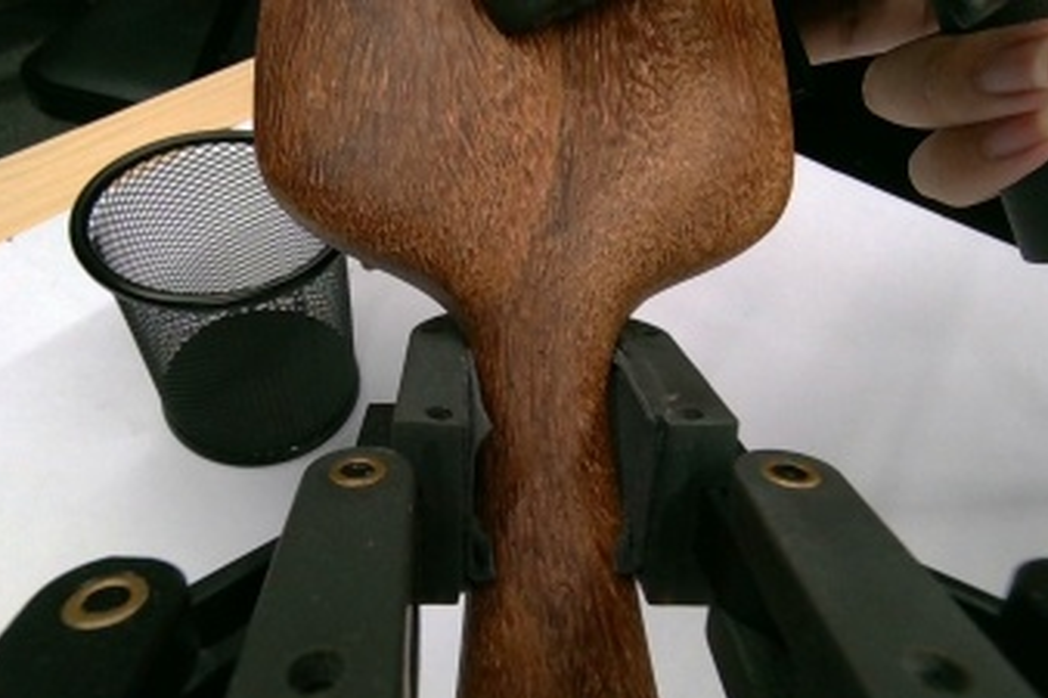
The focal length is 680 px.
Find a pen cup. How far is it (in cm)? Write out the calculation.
Position in the image: (212, 255)
Endpoints: (150, 146), (313, 446)
Apparent size = √((313 − 150)² + (446 − 146)²) = 341 px
Real size ≈ 12.5 cm
Distance = focal length × real size ÷ apparent size = 680 × 12.5 ÷ 341 = 24.9 cm
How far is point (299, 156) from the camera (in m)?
0.100
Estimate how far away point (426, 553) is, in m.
0.083
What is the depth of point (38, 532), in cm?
24.5
